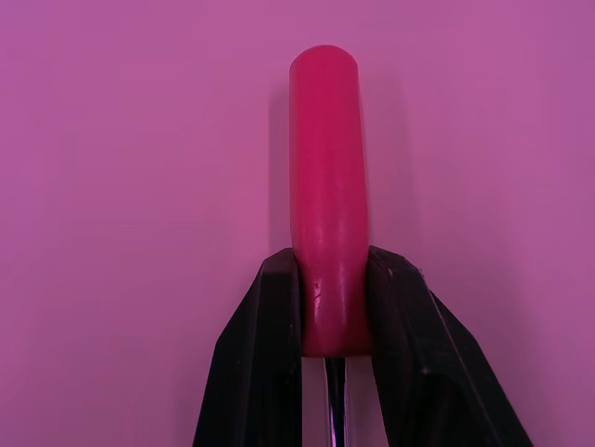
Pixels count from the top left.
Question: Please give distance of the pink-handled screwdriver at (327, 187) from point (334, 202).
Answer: 0.4 cm

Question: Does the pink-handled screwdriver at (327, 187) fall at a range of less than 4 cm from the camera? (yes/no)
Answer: no

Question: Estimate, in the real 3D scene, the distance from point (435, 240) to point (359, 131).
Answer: 3.8 cm

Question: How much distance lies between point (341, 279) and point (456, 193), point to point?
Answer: 5.3 cm

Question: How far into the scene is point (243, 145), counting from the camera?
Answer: 11.4 cm

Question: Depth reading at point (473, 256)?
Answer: 10.5 cm

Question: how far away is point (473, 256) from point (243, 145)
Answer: 7.6 cm

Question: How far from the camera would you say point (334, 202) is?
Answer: 8.8 cm

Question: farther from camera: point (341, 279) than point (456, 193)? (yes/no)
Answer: no

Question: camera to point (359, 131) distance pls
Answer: 9.8 cm

